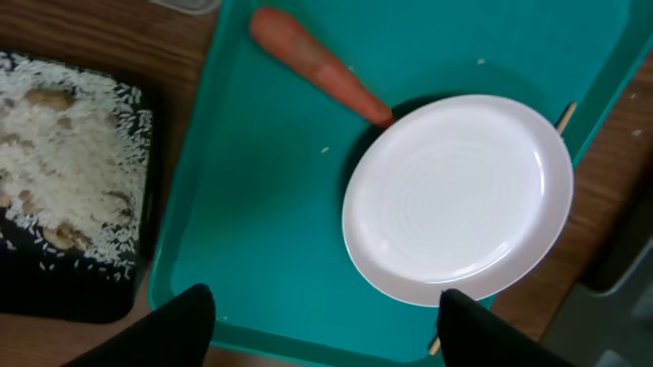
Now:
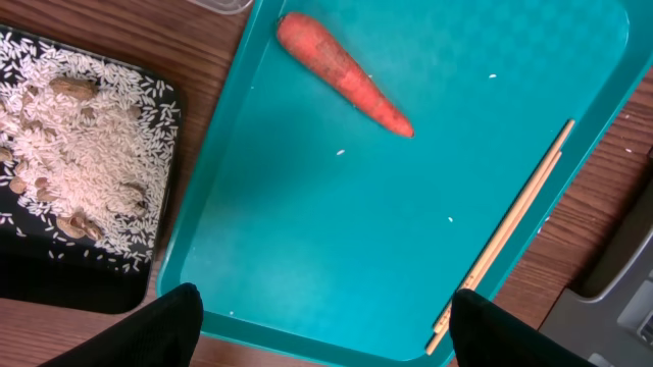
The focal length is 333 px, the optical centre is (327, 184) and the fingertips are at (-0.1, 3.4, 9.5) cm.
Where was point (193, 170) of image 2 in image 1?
[174, 175]
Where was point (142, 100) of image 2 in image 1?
[119, 107]
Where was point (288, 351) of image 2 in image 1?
[287, 355]
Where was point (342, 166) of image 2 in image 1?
[326, 165]
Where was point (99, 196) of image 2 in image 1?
[83, 206]
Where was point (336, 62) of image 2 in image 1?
[312, 56]
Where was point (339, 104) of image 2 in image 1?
[319, 98]
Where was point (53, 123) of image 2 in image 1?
[30, 136]
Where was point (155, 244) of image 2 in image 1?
[139, 253]
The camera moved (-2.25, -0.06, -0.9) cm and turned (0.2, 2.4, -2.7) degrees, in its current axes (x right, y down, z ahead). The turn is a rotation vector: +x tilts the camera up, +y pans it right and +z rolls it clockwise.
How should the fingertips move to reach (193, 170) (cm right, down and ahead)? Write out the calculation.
Same point in image 1: (174, 175)
Lens distortion: small
With the camera's turn undone = (174, 175) rotated by (-0.2, -2.4, 2.7) degrees = (157, 168)
Parallax in x = 157 - 193 = -36 px
Pixels from centre = 157 - 327 = -170 px
Depth = (focal length * move right - pixels from centre * move ahead) / parallax = (333 * (-2.25) - (-170) * (-0.9)) / (-36) = (-749.25 - 153) / (-36) = -902.25 / (-36) = 25.1 cm
Right of the camera = (x - centre x) * depth / focal length = (193 - 327) * 25.1 / 333 = -10.1 cm
Down from the camera = (y - centre y) * depth / focal length = (170 - 184) * 25.1 / 333 = -1.1 cm
From the fingertips = (right, down, depth) - fingertips = (-10.1, -1.1, 25.1) - (-0.1, 3.4, 9.5) = (-10.0, -4.5, 15.6) cm
Is that point where the fingertips would close? no
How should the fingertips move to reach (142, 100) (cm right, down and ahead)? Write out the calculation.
Same point in image 1: (119, 107)
Lens distortion: small
With the camera's turn undone = (119, 107) rotated by (-0.2, -2.4, 2.7) degrees = (103, 96)
Parallax in x = 103 - 142 = -39 px
Pixels from centre = 103 - 327 = -224 px
Depth = (focal length * move right - pixels from centre * move ahead) / parallax = (333 * (-2.25) - (-224) * (-0.9)) / (-39) = (-749.25 - 201.6) / (-39) = -950.85 / (-39) = 24.4 cm
Right of the camera ≈ -13.7 cm
Down from the camera ≈ -6.2 cm
From the fingertips = (right, down, depth) - fingertips = (-13.7, -6.2, 24.4) - (-0.1, 3.4, 9.5) = (-13.6, -9.6, 14.9) cm
Is that point where the fingertips would close? no
